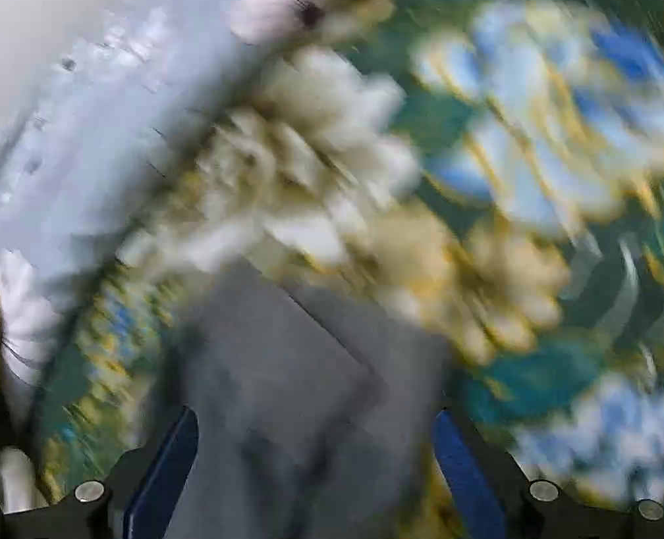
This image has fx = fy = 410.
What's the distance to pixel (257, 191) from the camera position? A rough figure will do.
About 29 centimeters from the camera.
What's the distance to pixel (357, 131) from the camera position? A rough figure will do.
About 27 centimeters from the camera.
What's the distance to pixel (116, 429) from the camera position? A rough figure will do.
About 26 centimeters from the camera.
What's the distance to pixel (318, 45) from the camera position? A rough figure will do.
About 33 centimeters from the camera.
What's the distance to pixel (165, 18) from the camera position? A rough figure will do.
About 43 centimeters from the camera.
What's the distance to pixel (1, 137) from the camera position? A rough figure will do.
About 72 centimeters from the camera.
